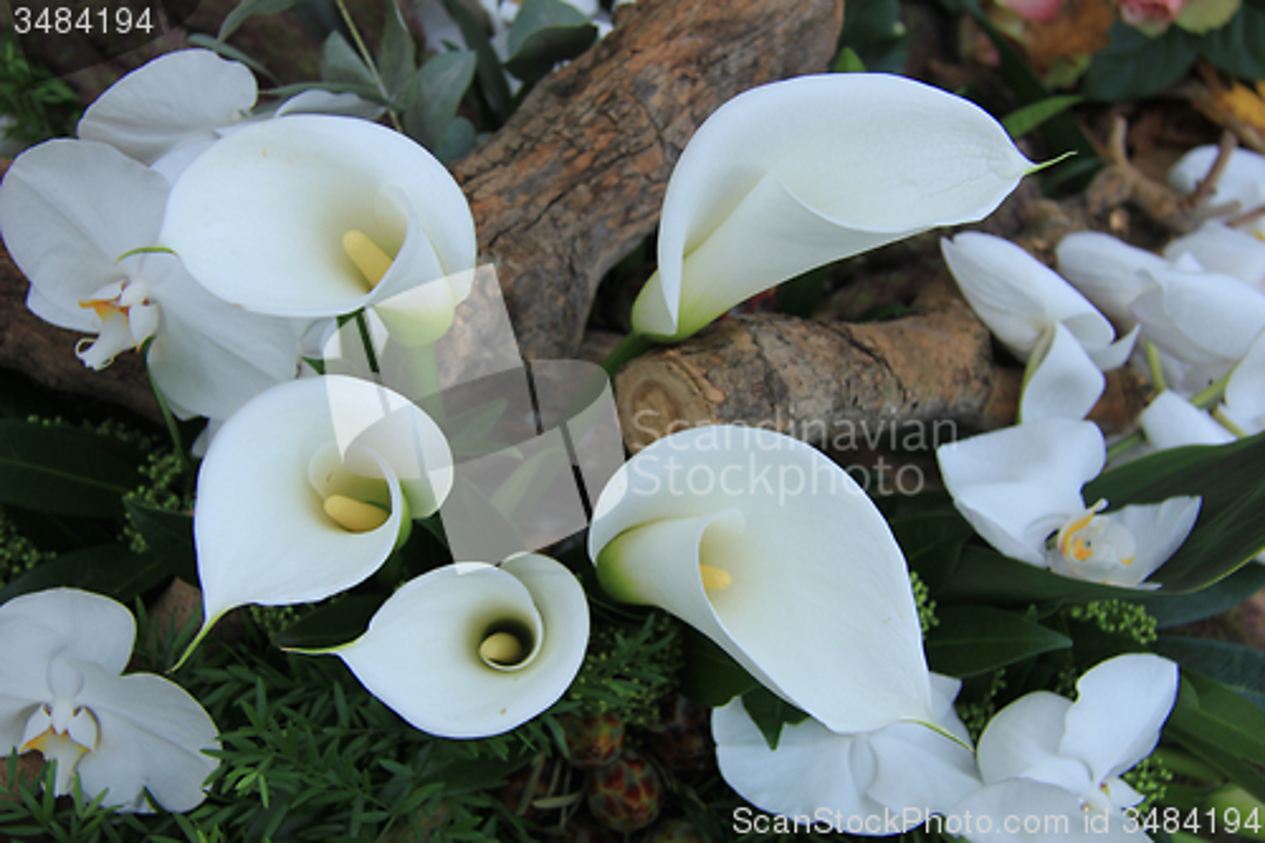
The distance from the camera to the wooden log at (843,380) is 11.5 in.
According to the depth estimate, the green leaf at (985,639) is 10.9 in from the camera.
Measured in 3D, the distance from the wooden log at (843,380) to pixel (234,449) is 6.8 in.
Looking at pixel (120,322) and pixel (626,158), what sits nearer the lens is pixel (120,322).
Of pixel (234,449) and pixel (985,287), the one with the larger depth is pixel (985,287).
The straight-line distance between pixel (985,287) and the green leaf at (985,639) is 4.9 in.
